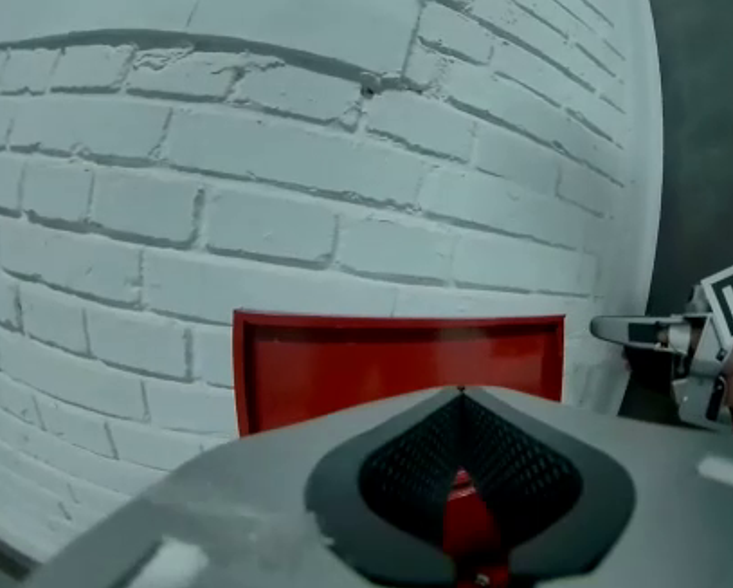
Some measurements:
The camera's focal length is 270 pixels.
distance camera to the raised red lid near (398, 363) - 10 inches.
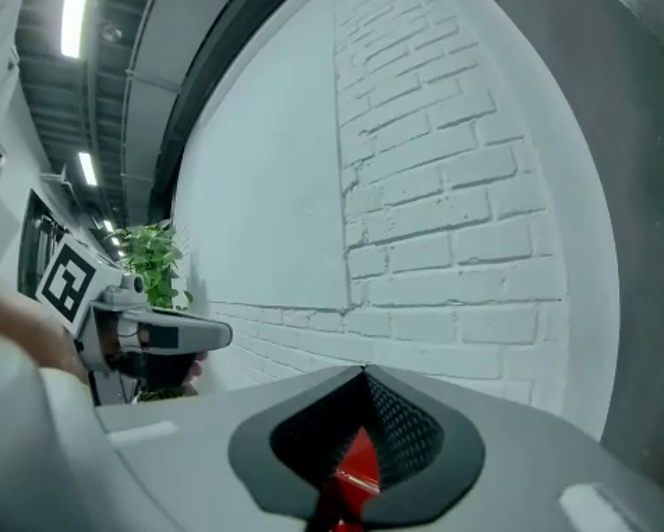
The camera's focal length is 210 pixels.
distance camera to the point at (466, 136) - 11 inches.
